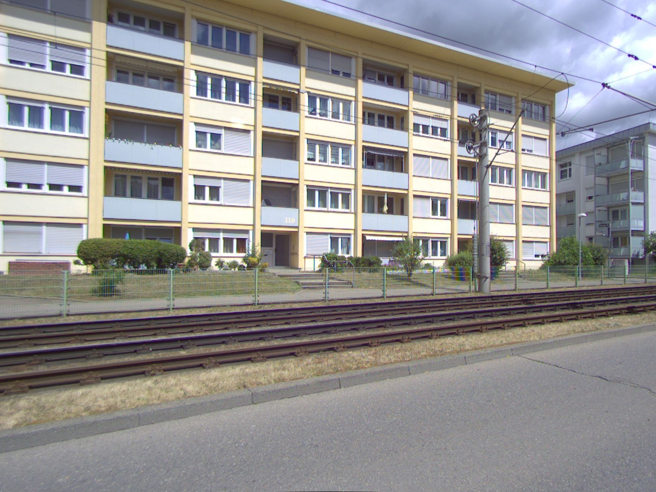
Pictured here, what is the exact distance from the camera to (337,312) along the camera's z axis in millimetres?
10706

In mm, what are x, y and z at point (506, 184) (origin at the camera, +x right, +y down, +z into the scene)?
(13433, -4459, 30168)

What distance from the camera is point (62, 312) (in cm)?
1008

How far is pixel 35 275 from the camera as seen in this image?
602 inches

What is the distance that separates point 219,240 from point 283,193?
4.71m

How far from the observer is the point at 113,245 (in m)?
17.1

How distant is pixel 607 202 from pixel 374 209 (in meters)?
31.3

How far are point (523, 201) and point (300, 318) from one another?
26.6 m

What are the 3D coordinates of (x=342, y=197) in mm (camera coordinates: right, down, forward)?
(923, -2854, 24962)

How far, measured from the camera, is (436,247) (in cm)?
2746

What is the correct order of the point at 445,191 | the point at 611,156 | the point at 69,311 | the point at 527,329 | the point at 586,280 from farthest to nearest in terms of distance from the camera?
1. the point at 611,156
2. the point at 445,191
3. the point at 586,280
4. the point at 69,311
5. the point at 527,329

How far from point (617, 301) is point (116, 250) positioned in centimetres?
1943

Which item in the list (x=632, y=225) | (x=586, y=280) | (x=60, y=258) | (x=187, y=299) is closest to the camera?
(x=187, y=299)

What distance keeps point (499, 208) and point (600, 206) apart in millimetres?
21943

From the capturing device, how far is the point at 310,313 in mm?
10305

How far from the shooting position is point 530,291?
1726 cm

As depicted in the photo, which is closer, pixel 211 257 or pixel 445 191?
pixel 211 257

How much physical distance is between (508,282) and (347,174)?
10854mm

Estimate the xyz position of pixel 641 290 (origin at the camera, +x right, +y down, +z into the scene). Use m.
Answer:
(14.74, 1.99, 18.76)

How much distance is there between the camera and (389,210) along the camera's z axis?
2787cm

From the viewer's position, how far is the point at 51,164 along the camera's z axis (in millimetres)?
18419

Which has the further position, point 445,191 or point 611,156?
point 611,156

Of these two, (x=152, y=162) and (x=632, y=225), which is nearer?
(x=152, y=162)
